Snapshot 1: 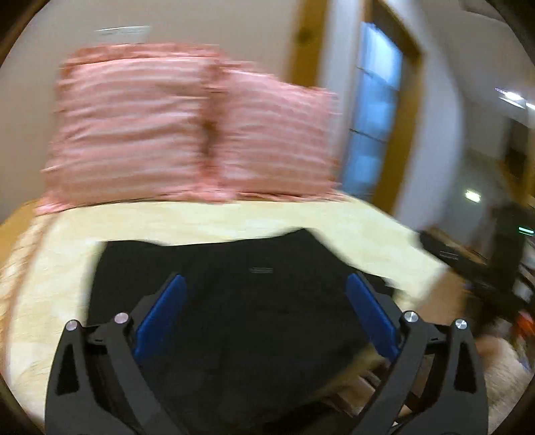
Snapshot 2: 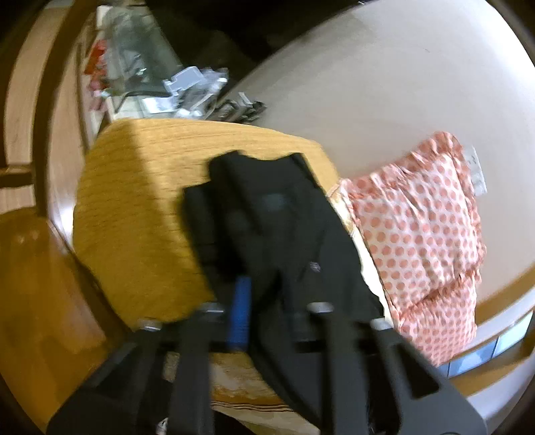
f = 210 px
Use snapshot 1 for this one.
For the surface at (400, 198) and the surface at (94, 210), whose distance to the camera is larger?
surface at (400, 198)
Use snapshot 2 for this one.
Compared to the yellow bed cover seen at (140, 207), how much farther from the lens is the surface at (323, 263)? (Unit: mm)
73
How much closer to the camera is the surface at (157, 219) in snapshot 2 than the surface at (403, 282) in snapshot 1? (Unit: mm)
206
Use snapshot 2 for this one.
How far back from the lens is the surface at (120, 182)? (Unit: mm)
128
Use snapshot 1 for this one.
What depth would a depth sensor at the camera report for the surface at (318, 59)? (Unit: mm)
620
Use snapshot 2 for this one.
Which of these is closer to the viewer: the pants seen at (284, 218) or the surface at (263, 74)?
pants seen at (284, 218)
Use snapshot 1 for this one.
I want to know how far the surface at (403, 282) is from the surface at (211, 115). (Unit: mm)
626
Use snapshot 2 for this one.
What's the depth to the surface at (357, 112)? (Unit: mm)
551
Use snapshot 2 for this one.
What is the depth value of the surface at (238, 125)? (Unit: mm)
221
